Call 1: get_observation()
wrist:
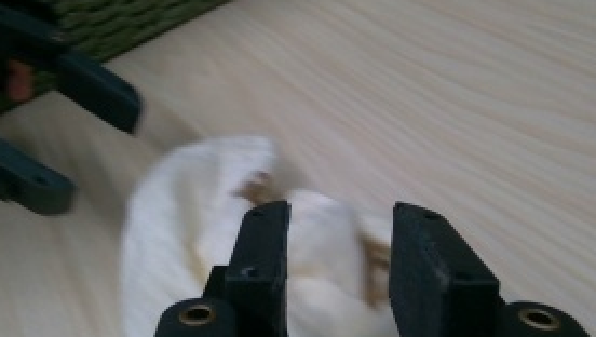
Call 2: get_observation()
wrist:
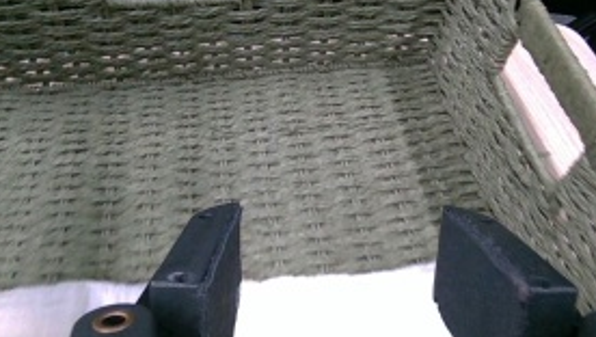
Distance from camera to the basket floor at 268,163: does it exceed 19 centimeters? yes
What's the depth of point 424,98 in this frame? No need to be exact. 36 centimeters
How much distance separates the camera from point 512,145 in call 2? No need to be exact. 27 centimeters
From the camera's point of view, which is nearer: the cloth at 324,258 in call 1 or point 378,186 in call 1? the cloth at 324,258 in call 1
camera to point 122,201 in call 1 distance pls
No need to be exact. 24 centimeters
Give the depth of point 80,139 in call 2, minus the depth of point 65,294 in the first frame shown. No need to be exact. 11 centimeters
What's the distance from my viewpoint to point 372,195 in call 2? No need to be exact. 31 centimeters
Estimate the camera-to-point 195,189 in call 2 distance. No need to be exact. 30 centimeters
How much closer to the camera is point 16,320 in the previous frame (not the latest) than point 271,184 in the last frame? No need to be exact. 11 centimeters
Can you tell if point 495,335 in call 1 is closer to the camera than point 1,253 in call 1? yes
